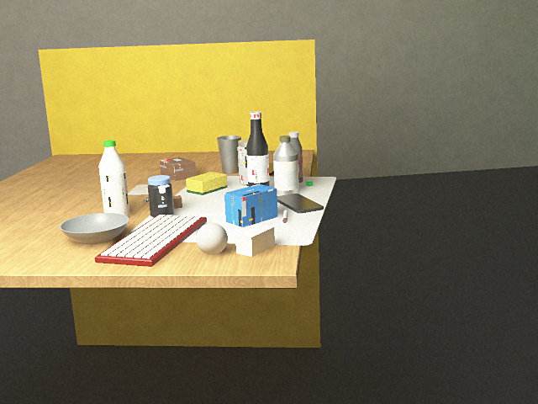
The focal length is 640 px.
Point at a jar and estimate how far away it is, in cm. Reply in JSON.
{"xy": [160, 195], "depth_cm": 158.3}
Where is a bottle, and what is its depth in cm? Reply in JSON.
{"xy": [286, 167], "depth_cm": 175.0}
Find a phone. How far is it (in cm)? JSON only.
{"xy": [299, 203], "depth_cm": 166.4}
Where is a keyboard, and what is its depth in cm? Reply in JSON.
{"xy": [151, 241], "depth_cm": 139.2}
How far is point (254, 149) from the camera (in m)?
1.736
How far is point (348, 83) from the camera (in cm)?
514.0
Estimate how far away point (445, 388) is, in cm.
229.6
